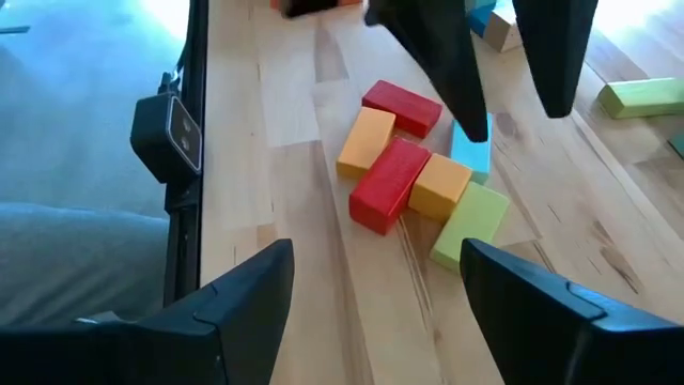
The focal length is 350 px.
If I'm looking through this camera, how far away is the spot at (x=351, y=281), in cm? 21.9 centimeters
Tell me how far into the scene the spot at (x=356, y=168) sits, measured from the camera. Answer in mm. 252 millimeters
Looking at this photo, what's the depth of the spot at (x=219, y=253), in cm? 23.2 centimeters
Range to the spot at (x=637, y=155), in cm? 26.9 centimeters
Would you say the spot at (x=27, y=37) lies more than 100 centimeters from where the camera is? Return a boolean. True
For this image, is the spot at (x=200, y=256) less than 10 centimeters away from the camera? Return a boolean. False
